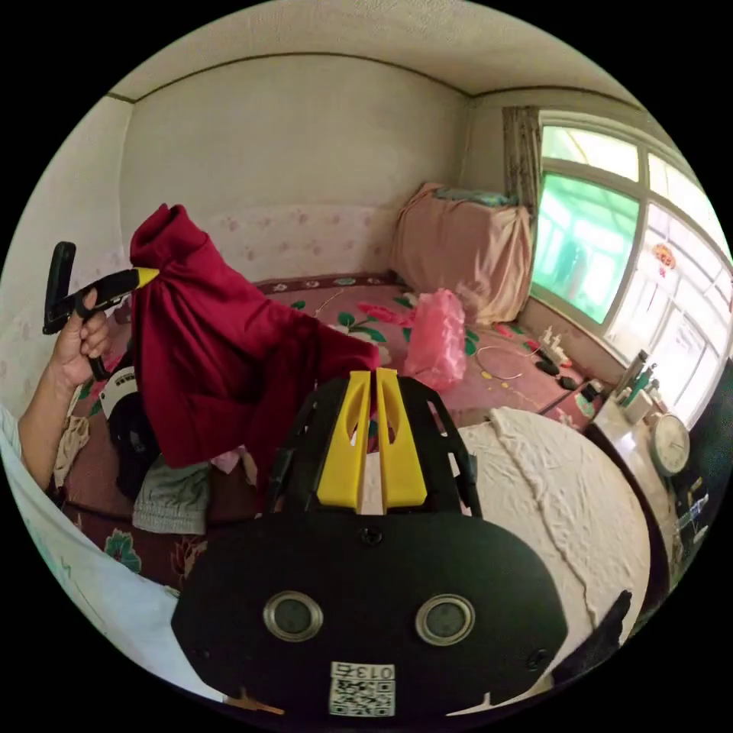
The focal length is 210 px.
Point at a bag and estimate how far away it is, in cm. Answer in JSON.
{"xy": [436, 352], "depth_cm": 66.6}
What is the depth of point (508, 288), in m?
1.141
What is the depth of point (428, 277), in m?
1.309
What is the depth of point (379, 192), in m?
1.165
